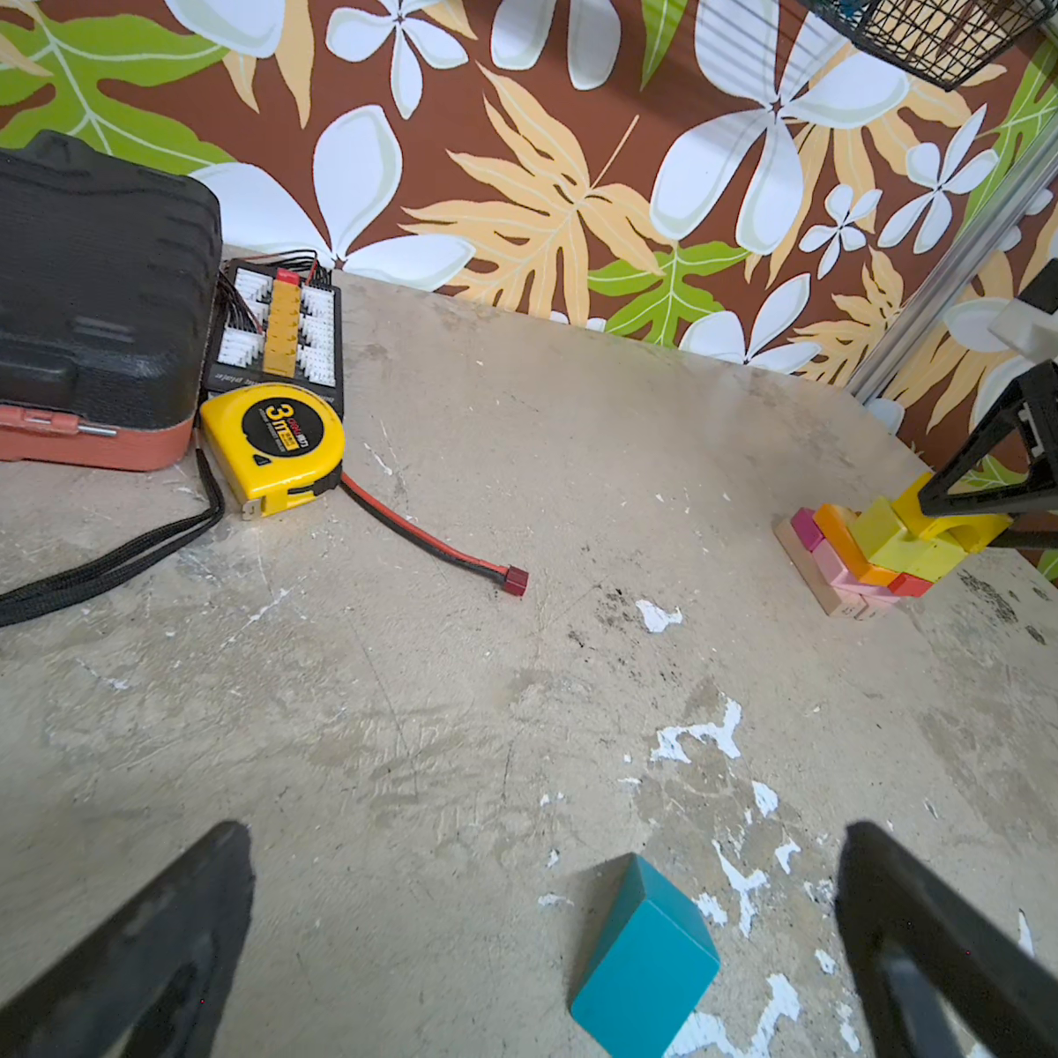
Q: Would you mind estimating how wide the tape measure seen at <269, 428> is? Reply in plain English.
A: I'd say 2.2 in.
Q: For this photo, is the teal block seen at <651, 975> or the yellow block seen at <980, 534> closer to the camera? Reply in plain English.
A: I'd say the teal block.
Q: How far from the yellow block seen at <980, 534> is the tape measure seen at <269, 428>? Reply in plain English.
A: Just about 16.0 in.
